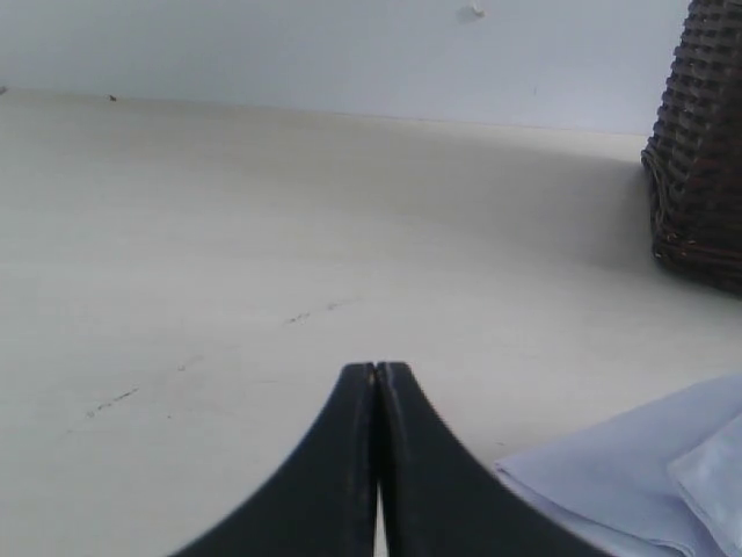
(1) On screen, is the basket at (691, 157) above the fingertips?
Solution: yes
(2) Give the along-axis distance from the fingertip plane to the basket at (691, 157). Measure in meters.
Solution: 0.326 meters
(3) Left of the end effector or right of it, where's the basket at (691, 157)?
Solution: right
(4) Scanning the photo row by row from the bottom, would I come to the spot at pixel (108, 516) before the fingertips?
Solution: yes
